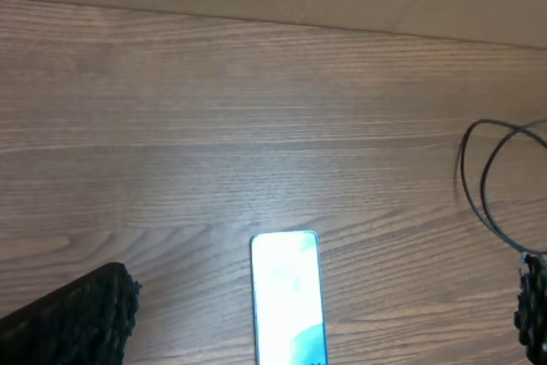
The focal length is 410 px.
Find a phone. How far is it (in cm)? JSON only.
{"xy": [286, 270], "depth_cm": 45.2}
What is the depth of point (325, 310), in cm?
46.3
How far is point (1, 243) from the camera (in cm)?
37.6
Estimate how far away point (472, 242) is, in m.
0.558
